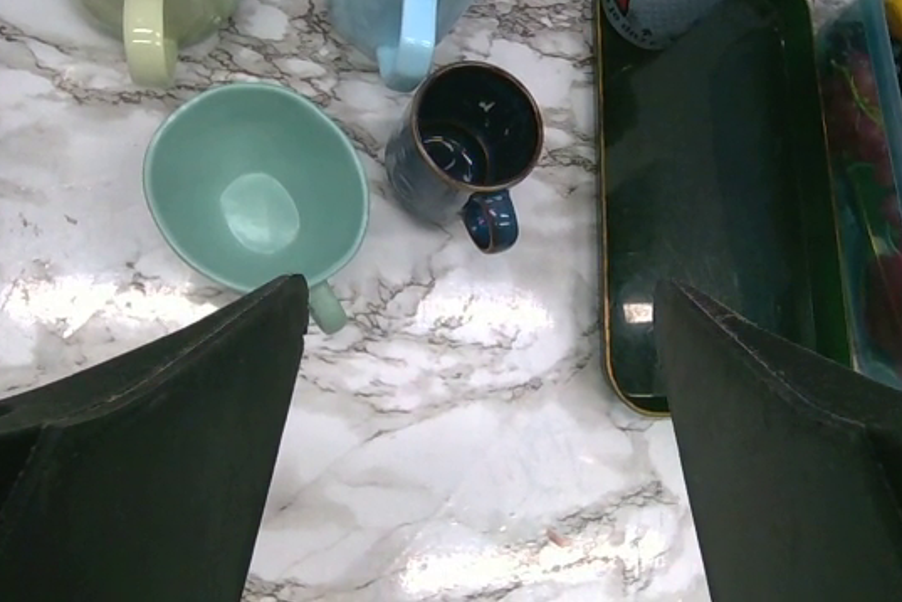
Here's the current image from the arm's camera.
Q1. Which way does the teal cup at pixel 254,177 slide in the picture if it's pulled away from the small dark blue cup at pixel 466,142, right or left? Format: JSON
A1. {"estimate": "left"}

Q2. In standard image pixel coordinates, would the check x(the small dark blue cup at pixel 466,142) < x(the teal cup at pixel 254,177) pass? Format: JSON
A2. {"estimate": "no"}

